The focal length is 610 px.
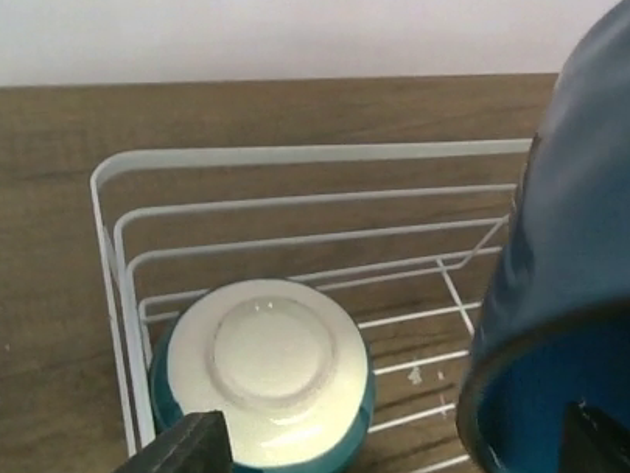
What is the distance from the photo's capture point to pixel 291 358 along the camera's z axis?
0.278 metres

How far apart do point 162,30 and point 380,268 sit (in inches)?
9.43

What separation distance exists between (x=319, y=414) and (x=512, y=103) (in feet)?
1.435

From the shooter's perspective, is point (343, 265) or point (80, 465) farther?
point (343, 265)

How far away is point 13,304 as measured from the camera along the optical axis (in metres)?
0.356

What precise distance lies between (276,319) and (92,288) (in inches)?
5.46

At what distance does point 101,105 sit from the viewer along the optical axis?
46.9cm

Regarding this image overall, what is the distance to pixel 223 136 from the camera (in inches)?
18.74

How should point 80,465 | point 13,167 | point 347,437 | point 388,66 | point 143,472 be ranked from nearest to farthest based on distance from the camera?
point 143,472, point 347,437, point 80,465, point 13,167, point 388,66

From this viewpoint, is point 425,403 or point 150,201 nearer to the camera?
point 425,403

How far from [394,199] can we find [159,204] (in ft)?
0.567

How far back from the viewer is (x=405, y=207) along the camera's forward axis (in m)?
0.470

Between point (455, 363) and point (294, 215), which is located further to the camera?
point (294, 215)

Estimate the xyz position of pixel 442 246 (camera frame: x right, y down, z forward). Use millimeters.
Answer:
(97, 8, 453)

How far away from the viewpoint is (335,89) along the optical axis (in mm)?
545

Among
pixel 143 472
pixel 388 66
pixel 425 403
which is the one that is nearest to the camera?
pixel 143 472

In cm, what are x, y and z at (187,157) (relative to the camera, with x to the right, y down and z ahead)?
(-5.9, -3.7, 29.5)

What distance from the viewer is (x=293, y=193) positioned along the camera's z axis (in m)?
0.455

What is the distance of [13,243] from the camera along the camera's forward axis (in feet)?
1.246

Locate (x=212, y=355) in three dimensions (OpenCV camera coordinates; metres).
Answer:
(-0.044, 0.052, 0.273)

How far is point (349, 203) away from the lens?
46.0 centimetres

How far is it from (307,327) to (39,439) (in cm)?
14.4

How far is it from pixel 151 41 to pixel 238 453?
32.7cm
